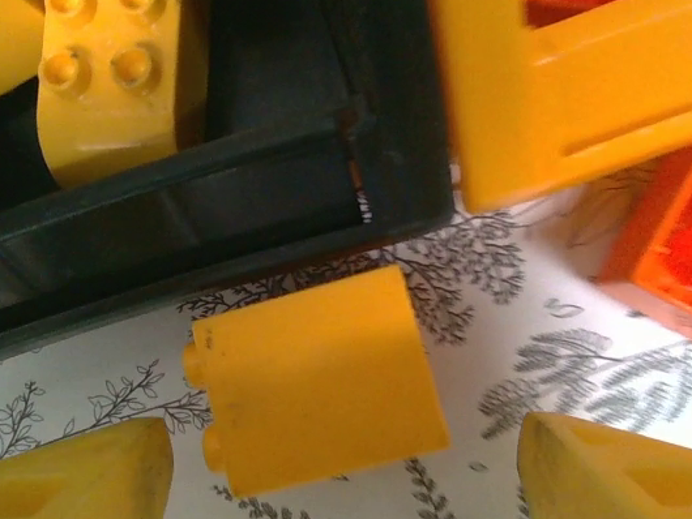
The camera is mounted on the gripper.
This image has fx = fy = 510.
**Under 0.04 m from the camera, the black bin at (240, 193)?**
no

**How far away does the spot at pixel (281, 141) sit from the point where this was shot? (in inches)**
2.9 in

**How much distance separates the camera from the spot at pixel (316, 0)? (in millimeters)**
122 mm

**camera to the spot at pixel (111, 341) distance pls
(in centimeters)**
12.4 cm

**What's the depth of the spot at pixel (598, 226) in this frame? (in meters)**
0.114 m

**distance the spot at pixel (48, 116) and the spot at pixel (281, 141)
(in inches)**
2.6 in

